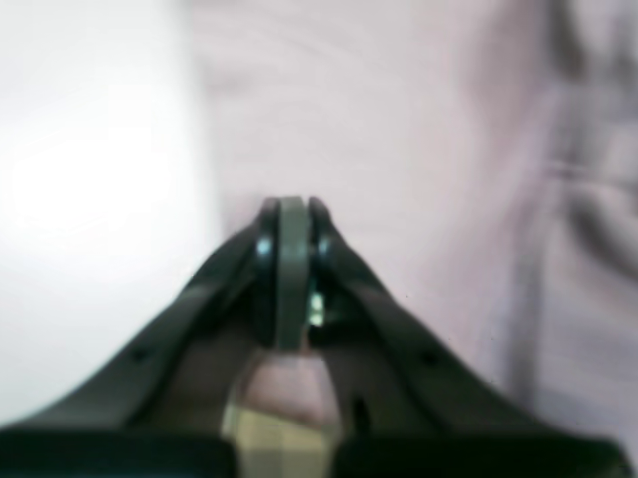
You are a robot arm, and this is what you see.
Operator: depth check: point (x=7, y=30) beyond point (x=403, y=65)? Yes or no?
Robot: No
Operator: Which of these two is further from the camera: point (x=120, y=456), point (x=260, y=117)?
Robot: point (x=260, y=117)
Operator: Q: distance between point (x=260, y=117) and point (x=419, y=67) in centimetres? Roughly is fine.
Robot: 6
Operator: Is distance camera to point (x=137, y=151) smaller than 20 cm? Yes or no?
Robot: Yes
Operator: How far away does point (x=419, y=67) sit from the point where this was shot in centimetres? Roughly is fine.
Robot: 14
Operator: How far is point (x=248, y=97) from me, looking through this camera in centimetres? Roughly is fine.
Robot: 12
Operator: What distance separates point (x=137, y=151) from point (x=248, y=97) in centimetres? Roughly is fine.
Robot: 4
Operator: Point (x=403, y=65) to point (x=120, y=456), how far in centimetres? Roughly is fine.
Robot: 14
